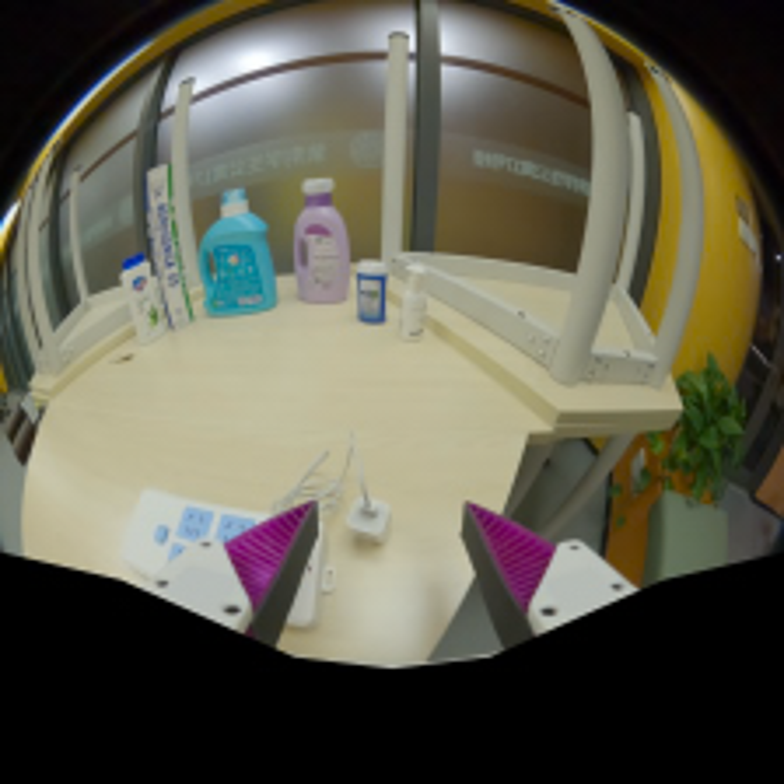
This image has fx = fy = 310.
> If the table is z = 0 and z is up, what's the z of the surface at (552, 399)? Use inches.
1.1 in.
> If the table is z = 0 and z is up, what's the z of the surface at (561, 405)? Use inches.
1.1 in.
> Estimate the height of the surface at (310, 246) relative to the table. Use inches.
5.2 in.
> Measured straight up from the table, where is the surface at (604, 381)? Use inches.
1.2 in.
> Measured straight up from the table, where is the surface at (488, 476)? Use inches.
0.0 in.
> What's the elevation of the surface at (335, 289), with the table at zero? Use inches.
1.3 in.
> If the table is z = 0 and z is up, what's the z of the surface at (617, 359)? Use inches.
2.8 in.
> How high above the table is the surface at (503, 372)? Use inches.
0.8 in.
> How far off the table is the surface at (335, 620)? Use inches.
0.0 in.
